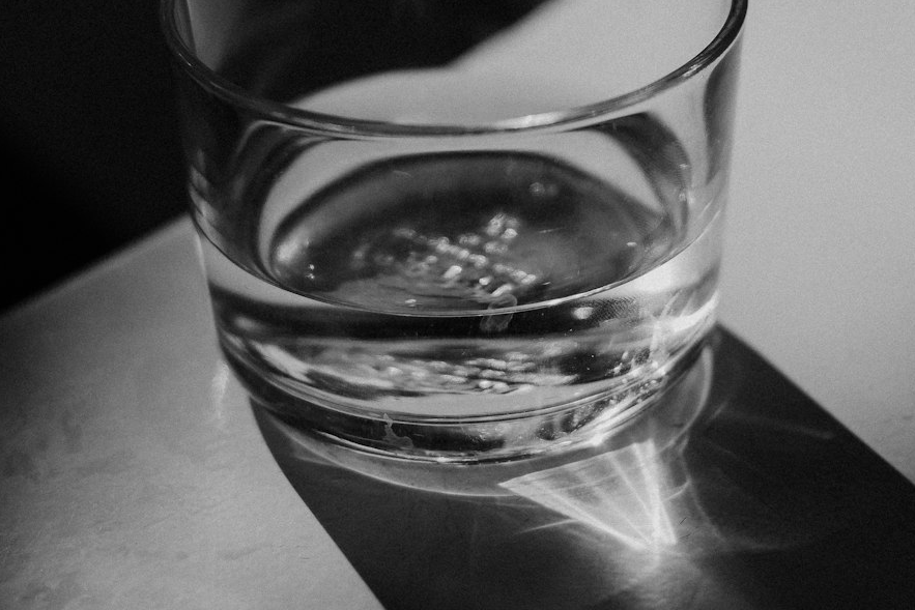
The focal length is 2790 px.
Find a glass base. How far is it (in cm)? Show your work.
Position in the image: (464, 430)
Edges: (262, 406), (666, 393)
Apparent size = √((666 - 262)² + (406 - 393)²) = 404 px
Physical size ≈ 6.0 cm
Depth = focal length × physical size / apparent size = 2790 × 6.0 / 404 = 41.4 cm
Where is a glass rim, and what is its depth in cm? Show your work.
Position in the image: (436, 126)
Edges: (164, 32), (746, 0)
Apparent size = √((746 - 164)² + (32 - 0)²) = 583 px
Physical size ≈ 8.4 cm
Depth = focal length × physical size / apparent size = 2790 × 8.4 / 583 = 40.2 cm
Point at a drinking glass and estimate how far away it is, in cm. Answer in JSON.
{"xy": [457, 157], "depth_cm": 46.2}
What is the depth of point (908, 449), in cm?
41.7
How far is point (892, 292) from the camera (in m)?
0.452
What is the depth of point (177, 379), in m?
0.440
